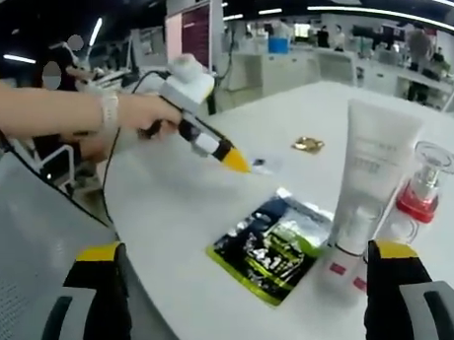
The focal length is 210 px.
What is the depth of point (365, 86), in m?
2.01
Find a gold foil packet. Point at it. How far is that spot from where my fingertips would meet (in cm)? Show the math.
Where the fingertips would meet: pixel (264, 239), depth ≈ 12.8 cm
Gold foil packet: pixel (310, 145), depth ≈ 46.4 cm
Forward = object depth − fingertip depth = 46.4 − 12.8 = 33.6 cm
Right of the fingertips ≈ 13.4 cm
Down from the fingertips ≈ -7.5 cm
Total distance = √(forward² + right² + down²) = √(33.6² + 13.4² + (-7.5)²) = 36.9 cm
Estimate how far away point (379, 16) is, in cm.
323.8
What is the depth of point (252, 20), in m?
4.48
